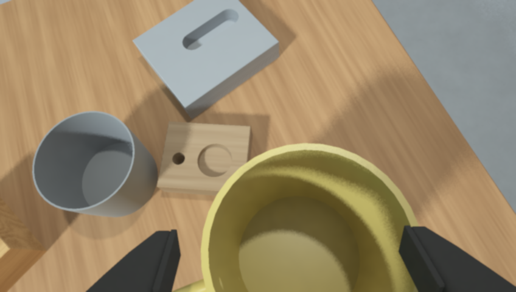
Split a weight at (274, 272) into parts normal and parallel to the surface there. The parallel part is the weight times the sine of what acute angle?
0 deg
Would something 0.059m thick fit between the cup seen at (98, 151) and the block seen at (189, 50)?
no
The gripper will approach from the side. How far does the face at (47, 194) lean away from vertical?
2 deg
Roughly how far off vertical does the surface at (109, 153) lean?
90 deg
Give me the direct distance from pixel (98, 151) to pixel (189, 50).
0.107m
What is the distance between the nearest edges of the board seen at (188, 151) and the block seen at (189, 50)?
0.010m
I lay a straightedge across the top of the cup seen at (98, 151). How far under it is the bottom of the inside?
0.050m
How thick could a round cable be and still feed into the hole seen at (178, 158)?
0.009m
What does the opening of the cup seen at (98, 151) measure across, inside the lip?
0.063m
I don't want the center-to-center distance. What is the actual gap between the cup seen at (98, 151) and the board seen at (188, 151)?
0.006m
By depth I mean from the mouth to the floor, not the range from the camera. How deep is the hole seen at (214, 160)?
0.005m
